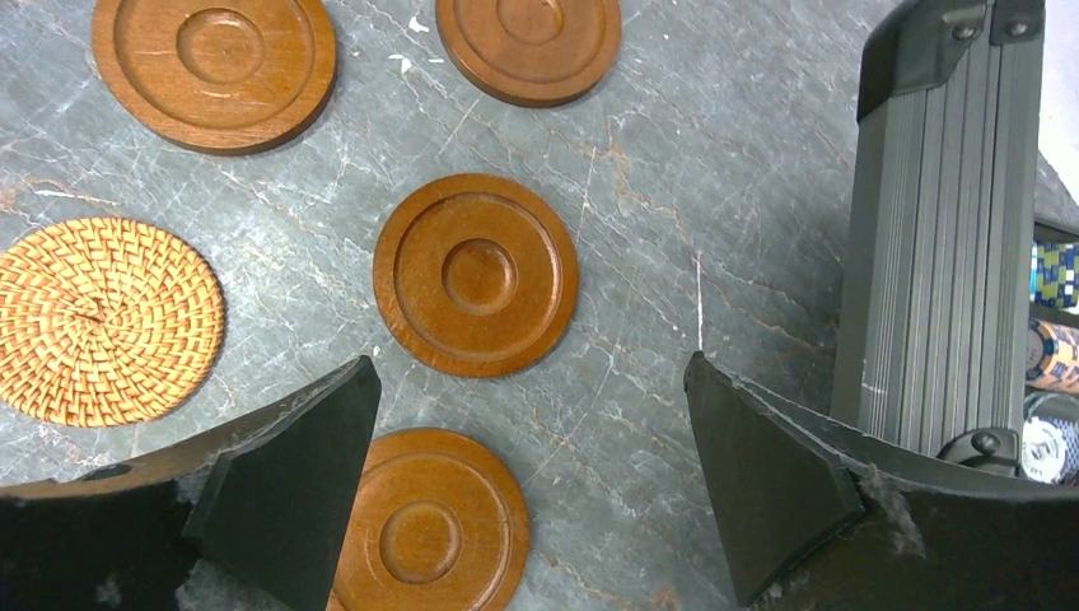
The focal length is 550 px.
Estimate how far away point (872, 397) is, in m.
0.164
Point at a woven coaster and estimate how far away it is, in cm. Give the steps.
Pixel: (110, 293)
Edges: (111, 218), (111, 424)
Span in the image = 424 − 218 = 206 px
Physical span ≈ 9.6 cm
Distance from the camera = focal length × physical span ÷ span in the image = 550 × 9.6 ÷ 206 = 25.6 cm
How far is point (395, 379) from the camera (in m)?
0.285
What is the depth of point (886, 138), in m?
0.178
